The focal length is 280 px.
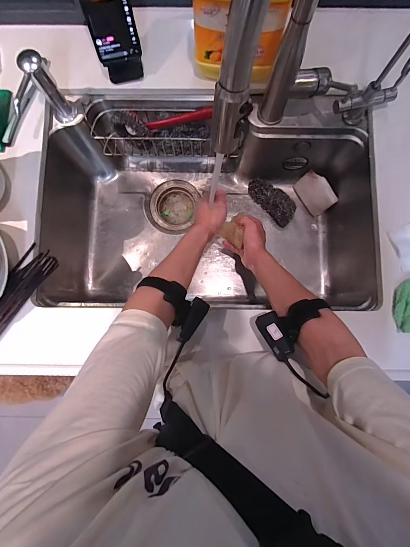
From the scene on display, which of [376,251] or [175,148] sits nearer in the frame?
[376,251]

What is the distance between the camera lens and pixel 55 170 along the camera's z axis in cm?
58.9

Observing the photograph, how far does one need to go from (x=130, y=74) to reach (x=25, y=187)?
0.297 m

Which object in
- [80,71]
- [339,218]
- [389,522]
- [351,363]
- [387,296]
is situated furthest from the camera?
[339,218]

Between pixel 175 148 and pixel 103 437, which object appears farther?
pixel 175 148

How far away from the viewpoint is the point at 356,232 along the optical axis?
604 millimetres

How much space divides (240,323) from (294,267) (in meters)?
0.306

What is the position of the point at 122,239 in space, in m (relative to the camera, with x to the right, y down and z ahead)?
(-0.215, -0.089, 0.742)

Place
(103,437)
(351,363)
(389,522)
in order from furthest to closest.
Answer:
(351,363) > (103,437) > (389,522)

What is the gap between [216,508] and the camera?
7.55 inches

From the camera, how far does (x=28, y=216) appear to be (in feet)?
1.726

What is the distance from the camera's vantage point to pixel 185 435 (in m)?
0.319

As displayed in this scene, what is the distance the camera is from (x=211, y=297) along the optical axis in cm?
74.2

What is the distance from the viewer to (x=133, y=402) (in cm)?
26.5

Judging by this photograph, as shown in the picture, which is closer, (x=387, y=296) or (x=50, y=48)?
(x=387, y=296)

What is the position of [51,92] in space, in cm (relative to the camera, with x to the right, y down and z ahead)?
(-27.9, -32.9, 51.6)

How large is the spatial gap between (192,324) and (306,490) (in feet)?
0.864

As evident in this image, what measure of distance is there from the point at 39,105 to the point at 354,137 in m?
0.622

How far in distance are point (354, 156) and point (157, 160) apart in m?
0.481

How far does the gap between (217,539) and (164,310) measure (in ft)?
0.820

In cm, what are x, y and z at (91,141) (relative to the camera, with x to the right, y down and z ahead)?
(-26.2, -30.5, 65.8)

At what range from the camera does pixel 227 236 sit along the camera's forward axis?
629 mm

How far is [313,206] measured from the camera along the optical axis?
2.388 feet
